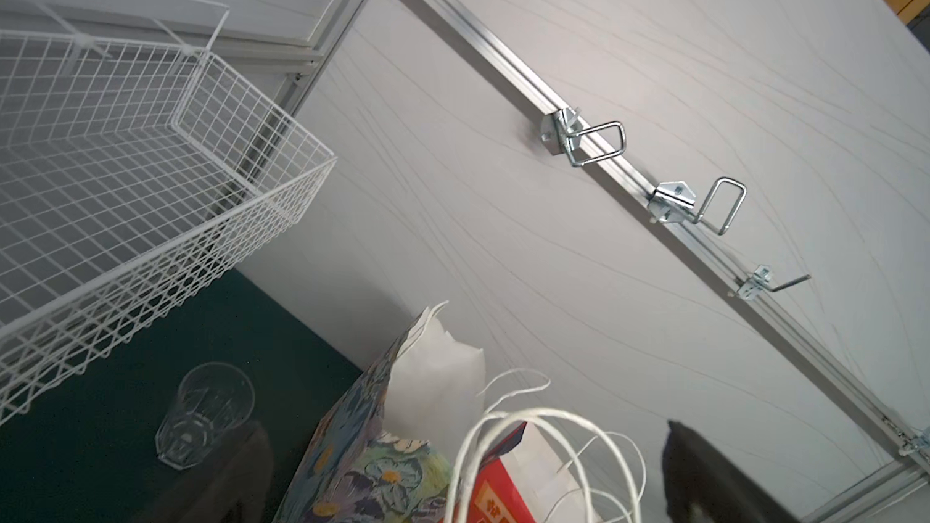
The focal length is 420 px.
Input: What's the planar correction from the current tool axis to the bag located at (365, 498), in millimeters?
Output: left: 94 mm / down: 321 mm
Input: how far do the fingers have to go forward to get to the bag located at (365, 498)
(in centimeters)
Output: 17.9 cm
